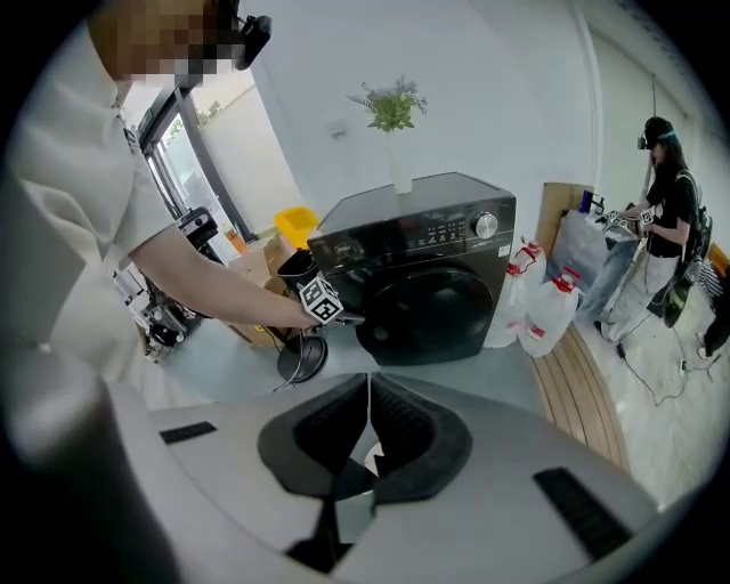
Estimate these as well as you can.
The washing machine at <416, 246> lies at roughly forty-three centimetres from the camera.
Depth-wise, the spot at pixel <216, 367> exceeds the spot at pixel <299, 378> by thirty-one centimetres.
From the viewpoint of this photo, the spot at pixel <416, 338> is seventy-one centimetres away.
A string stretched from the spot at pixel <216, 367> to the washing machine at <416, 246> would measure two hundred twelve centimetres.
Between the spot at pixel <244, 265> and the spot at pixel <421, 162>, the one that comes first in depth is the spot at pixel <421, 162>.
